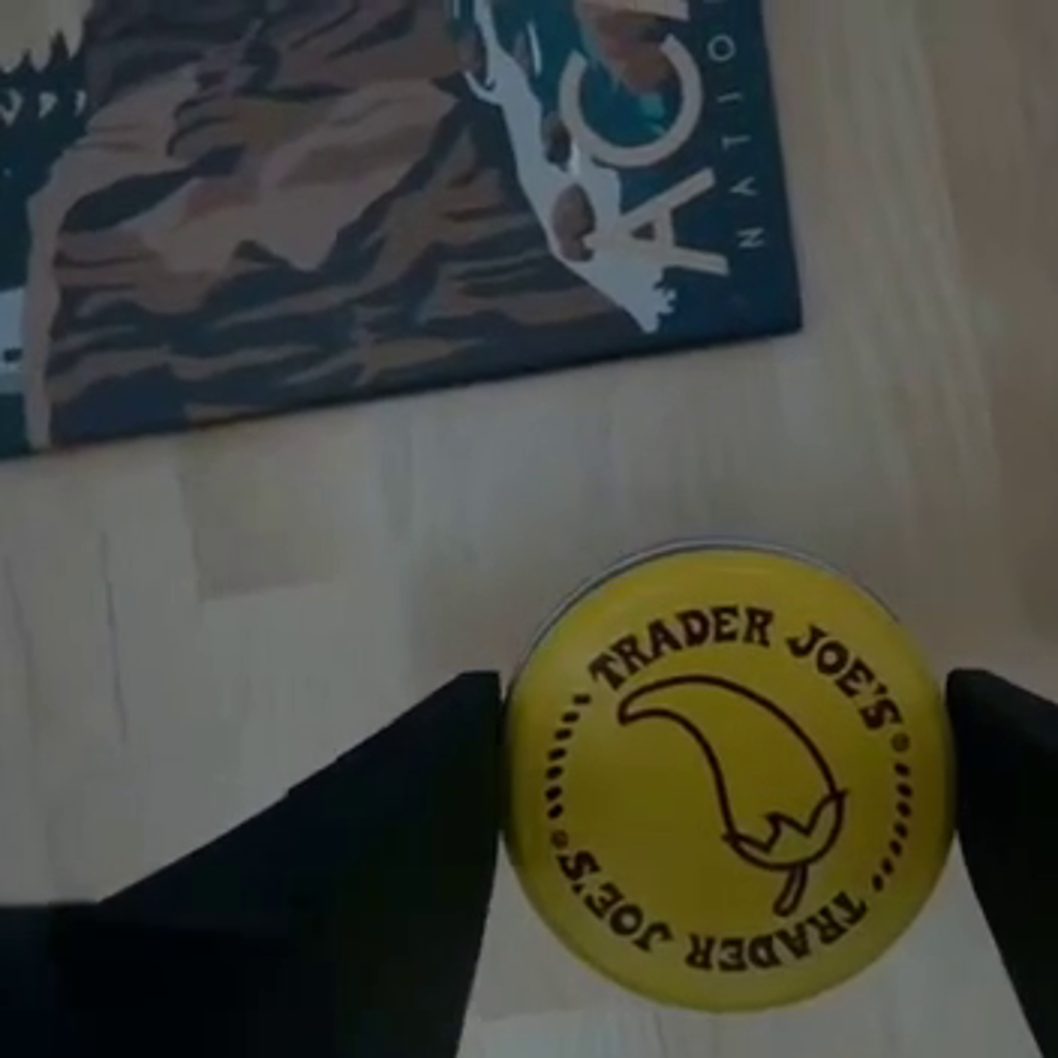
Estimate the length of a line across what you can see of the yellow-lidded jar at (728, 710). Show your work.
Real span ≈ 4.6 cm
Edge pixels: (728, 545), (728, 1011)
Span in pixels = 1011 − 545 = 466 px
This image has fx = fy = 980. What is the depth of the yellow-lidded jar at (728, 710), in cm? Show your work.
Depth = focal length × real span / span in pixels = 980 × 4.6 / 466 = 9.7 cm
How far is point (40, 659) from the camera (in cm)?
20.7
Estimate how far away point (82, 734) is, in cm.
20.7
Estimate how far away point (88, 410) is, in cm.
20.3
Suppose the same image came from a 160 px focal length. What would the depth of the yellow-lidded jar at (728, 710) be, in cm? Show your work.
Depth = focal length × real span / span in pixels = 160 × 4.6 / 466 = 1.6 cm
